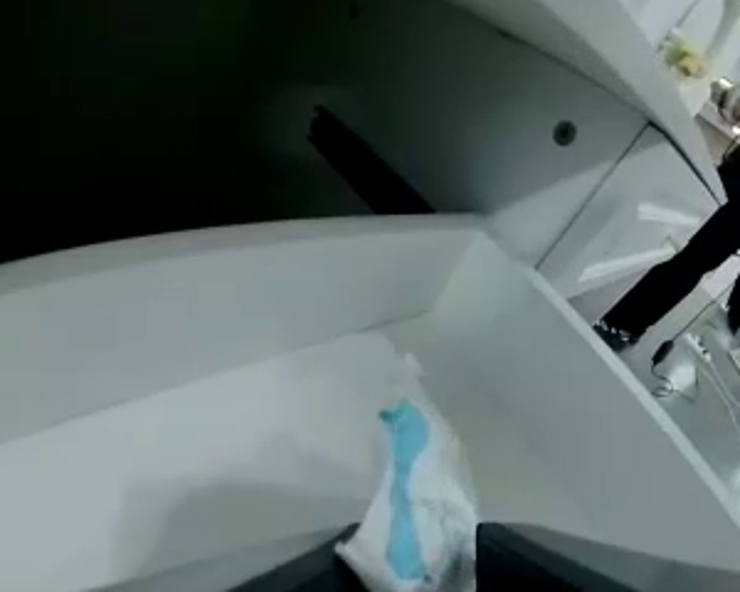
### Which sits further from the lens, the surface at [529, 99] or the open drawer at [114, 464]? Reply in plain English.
For the open drawer at [114, 464] versus the surface at [529, 99], the deeper object is the surface at [529, 99].

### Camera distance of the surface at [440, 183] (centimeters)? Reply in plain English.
Measured from the camera, the surface at [440, 183] is 28.6 centimeters away.

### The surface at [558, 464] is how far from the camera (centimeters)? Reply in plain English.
The surface at [558, 464] sits 19.4 centimeters from the camera.

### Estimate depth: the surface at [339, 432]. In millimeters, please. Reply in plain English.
From the lens, the surface at [339, 432] is about 184 millimeters away.

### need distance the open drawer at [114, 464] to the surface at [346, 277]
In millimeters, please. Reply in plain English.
The distance separating the open drawer at [114, 464] and the surface at [346, 277] is roughly 141 millimeters.

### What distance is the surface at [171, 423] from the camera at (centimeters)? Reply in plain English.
The surface at [171, 423] has a depth from the camera of 16.3 centimeters.

